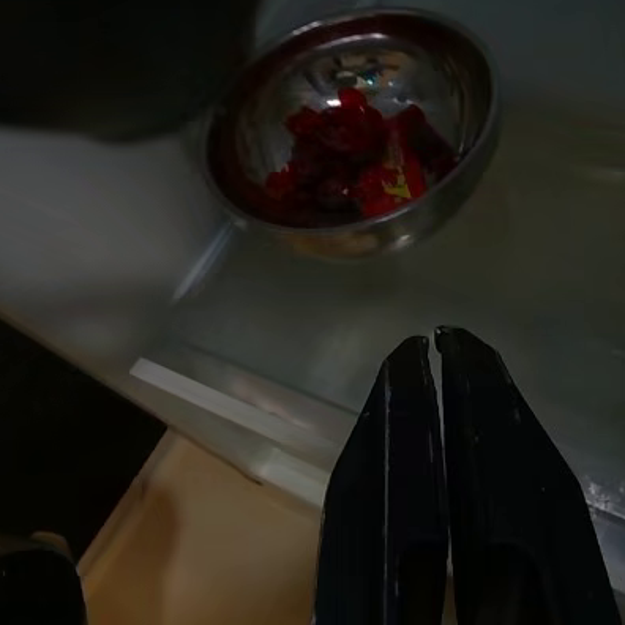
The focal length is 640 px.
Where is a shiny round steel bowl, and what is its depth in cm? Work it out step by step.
Position in the image: (401, 57)
Opposite edges: (205, 142), (498, 127)
Apparent size = sqrt((498 - 205)^2 + (142 - 127)^2) = 293 px
Physical size ≈ 16.9 cm
Distance = focal length * physical size / apparent size = 640 * 16.9 / 293 = 36.9 cm
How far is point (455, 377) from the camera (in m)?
0.086
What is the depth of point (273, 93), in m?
0.399
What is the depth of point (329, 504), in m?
0.074
